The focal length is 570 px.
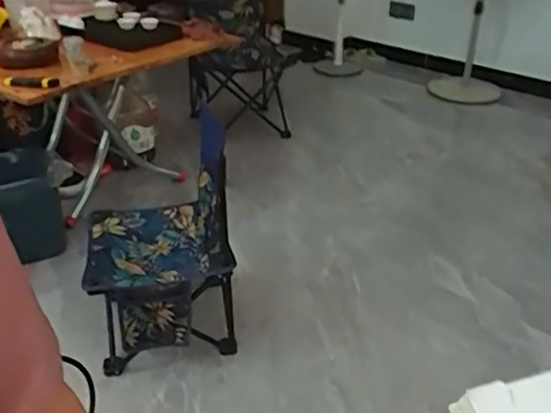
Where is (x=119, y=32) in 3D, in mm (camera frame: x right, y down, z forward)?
(-504, -563, 1880)

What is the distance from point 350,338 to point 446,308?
31.1 centimetres

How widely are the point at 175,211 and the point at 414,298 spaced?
0.71 m

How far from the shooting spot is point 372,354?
4.662 feet

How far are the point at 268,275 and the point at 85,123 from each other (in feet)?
3.52

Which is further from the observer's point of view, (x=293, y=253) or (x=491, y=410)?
(x=293, y=253)

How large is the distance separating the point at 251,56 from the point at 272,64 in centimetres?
10.9

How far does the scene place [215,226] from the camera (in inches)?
53.73

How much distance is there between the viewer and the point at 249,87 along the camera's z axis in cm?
290.1

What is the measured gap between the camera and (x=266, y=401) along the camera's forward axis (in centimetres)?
123.9

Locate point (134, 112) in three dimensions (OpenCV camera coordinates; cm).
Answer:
(-57.8, -38.6, 238.7)

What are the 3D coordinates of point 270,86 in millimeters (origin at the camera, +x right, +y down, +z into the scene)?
(-25, -608, 2900)

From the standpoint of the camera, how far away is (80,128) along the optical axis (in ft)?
7.70

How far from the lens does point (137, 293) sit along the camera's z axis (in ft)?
4.11

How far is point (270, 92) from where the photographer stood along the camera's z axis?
288.8cm

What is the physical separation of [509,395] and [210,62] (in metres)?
2.26

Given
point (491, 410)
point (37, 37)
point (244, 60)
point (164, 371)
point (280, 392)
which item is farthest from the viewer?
point (244, 60)

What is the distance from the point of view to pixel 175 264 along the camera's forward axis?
4.518 ft

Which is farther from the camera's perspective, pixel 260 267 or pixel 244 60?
pixel 244 60

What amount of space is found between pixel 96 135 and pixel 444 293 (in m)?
1.53

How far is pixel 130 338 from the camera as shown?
1.32 metres

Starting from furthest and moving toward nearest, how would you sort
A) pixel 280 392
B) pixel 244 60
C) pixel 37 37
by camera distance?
pixel 244 60 → pixel 37 37 → pixel 280 392

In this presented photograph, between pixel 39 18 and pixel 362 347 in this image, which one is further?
pixel 39 18
